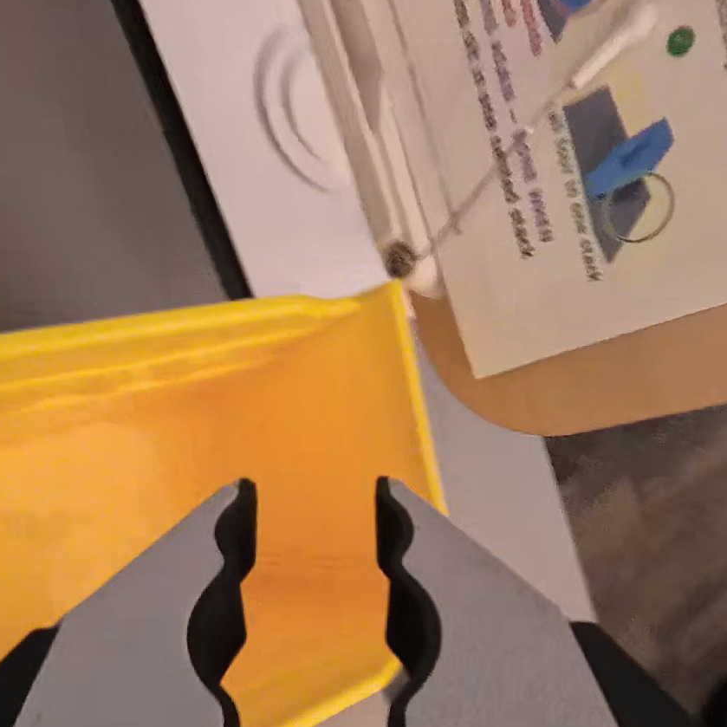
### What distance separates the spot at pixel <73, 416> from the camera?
~0.25 m

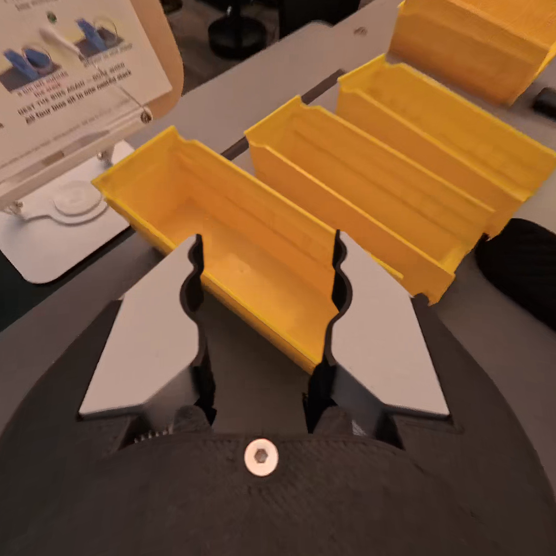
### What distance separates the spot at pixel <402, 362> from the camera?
~0.07 m

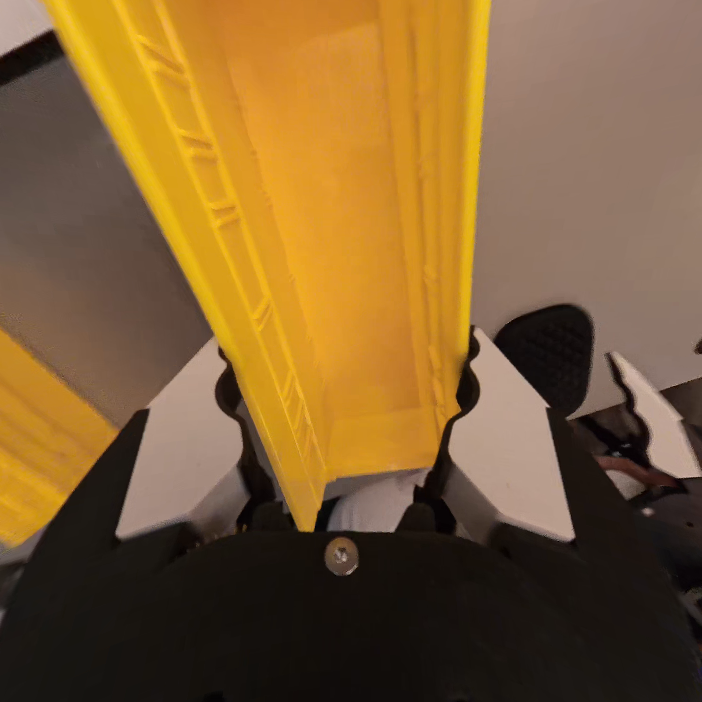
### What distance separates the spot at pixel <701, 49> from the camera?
~0.26 m

